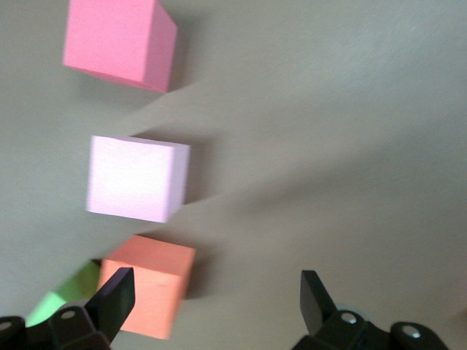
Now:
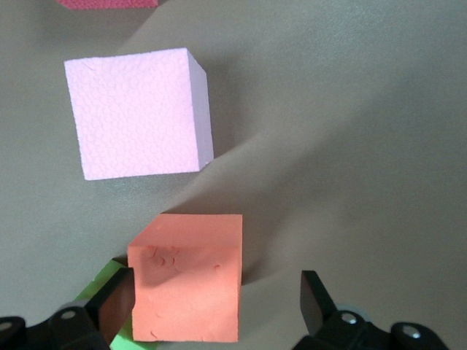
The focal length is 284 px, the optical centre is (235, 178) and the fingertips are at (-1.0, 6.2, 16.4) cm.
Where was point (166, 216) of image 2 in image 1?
[138, 237]
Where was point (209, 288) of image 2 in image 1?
[153, 299]
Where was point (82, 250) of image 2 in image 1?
[69, 247]
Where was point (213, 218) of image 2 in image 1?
[171, 247]
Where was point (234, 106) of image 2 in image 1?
[205, 172]
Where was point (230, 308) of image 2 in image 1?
[166, 315]
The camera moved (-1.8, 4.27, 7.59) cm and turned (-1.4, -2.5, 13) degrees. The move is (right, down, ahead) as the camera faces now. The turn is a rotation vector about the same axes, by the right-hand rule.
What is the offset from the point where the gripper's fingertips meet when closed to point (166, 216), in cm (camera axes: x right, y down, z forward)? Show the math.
Same point in image 1: (138, 237)
Lens distortion: small
With the camera's turn undone = (138, 237) rotated by (1.4, 2.5, -13) degrees = (167, 248)
Disparity in y = 248 - 216 = 32 px
Pixels from centre = 248 - 178 = 70 px
Depth = (focal length * move down - pixels from centre * move ahead) / disparity = (284 * 4.27 - 70 * 7.59) / 32 = (1212.68 - 531.3) / 32 = 681.38 / 32 = 21.3 cm
Right of the camera = (x - centre x) * depth / focal length = (166 - 235) * 21.3 / 284 = -5.2 cm
Down from the camera = (y - centre y) * depth / focal length = (216 - 178) * 21.3 / 284 = 2.9 cm
Offset = (right, down, depth) - fingertips = (-5.2, 2.9, 21.3) - (-1.0, 6.2, 16.4) = (-4.2, -3.3, 4.9) cm
Would the fingertips close on that exact spot? no
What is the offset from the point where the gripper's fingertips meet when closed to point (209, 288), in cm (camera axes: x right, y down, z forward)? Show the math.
Same point in image 1: (153, 299)
Lens distortion: small, but the parallax is too slight for a reliable depth
Estimated depth ~ 15.6 cm
Right of the camera = (x - centre x) * depth / focal length = (209 - 235) * 15.6 / 284 = -1.4 cm
Down from the camera = (y - centre y) * depth / focal length = (288 - 178) * 15.6 / 284 = 6.0 cm
Offset = (right, down, depth) - fingertips = (-1.4, 6.0, 15.6) - (-1.0, 6.2, 16.4) = (-0.4, -0.2, -0.8) cm
Would the fingertips close on that exact spot? yes
